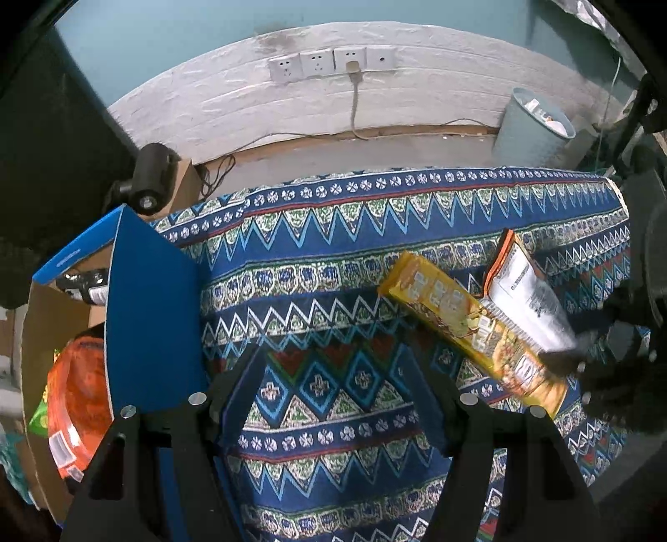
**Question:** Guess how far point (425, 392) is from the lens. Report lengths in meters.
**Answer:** 0.081

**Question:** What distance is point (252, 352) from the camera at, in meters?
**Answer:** 0.102

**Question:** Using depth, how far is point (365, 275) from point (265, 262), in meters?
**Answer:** 0.083

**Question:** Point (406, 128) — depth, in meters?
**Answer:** 0.731

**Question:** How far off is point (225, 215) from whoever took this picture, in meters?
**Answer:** 0.237

